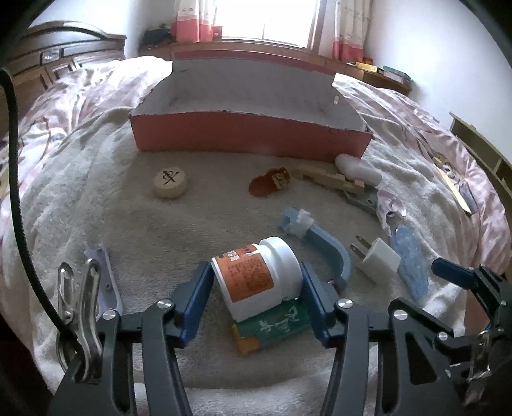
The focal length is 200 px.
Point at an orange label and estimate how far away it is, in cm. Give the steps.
Position in the image: (244, 270)
Endpoints: (223, 280), (265, 264)
Span in the image = √((265 - 223)² + (280 - 264)²) = 45 px
Actual span ≈ 2.3 cm
Distance = focal length × actual span / span in the image = 200 × 2.3 / 45 = 10.2 cm
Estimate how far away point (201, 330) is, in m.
0.104
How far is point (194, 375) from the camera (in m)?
0.084
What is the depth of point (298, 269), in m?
0.100
